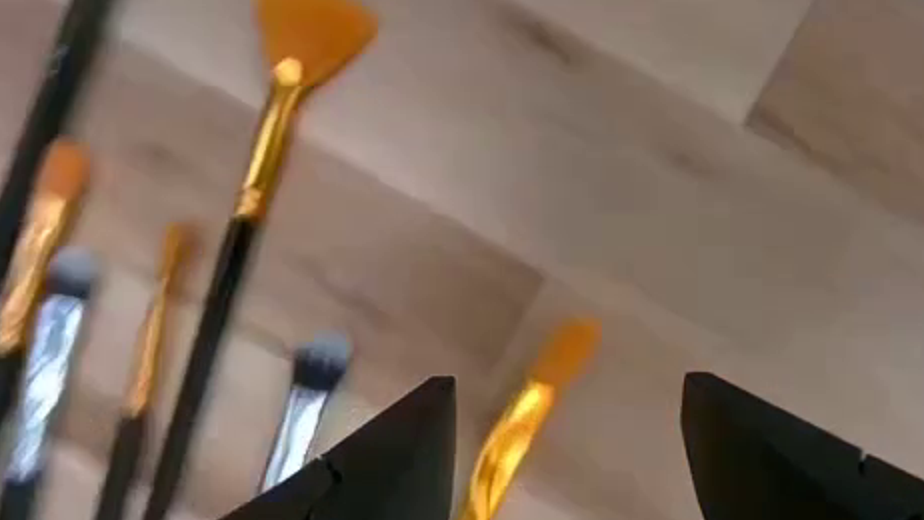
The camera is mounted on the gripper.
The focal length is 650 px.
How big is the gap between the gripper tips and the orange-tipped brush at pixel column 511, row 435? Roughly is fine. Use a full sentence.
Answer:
From the end effector fingertips to the orange-tipped brush at pixel column 511, row 435 it is 3 cm.
